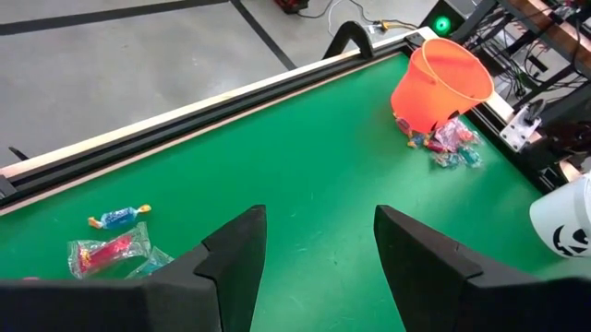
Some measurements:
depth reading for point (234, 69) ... 66.4 in
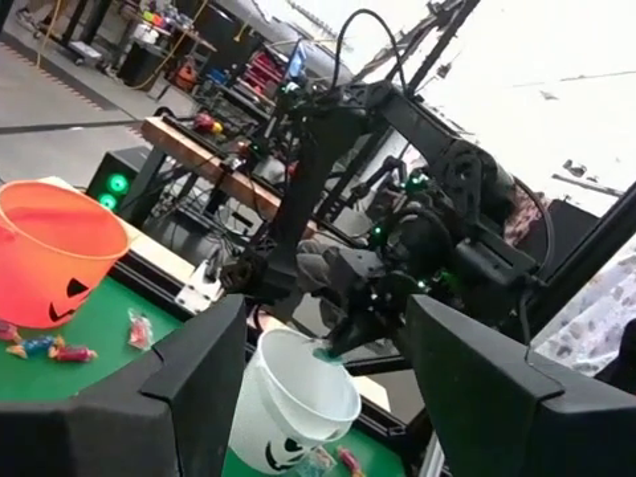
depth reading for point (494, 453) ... 2.8 in
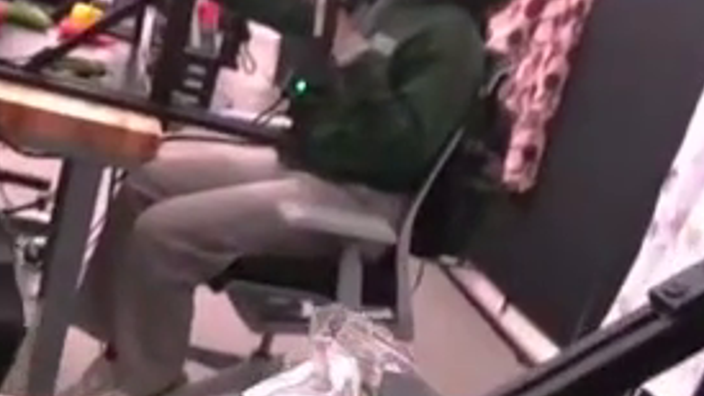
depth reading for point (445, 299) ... 143.3 in
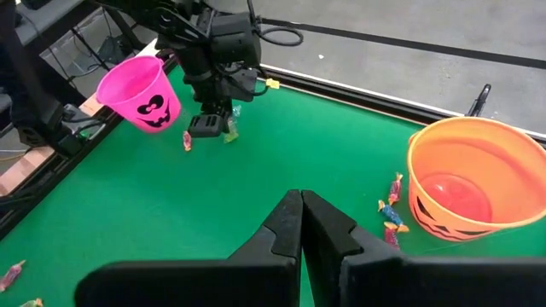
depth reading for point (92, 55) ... 98.8 in
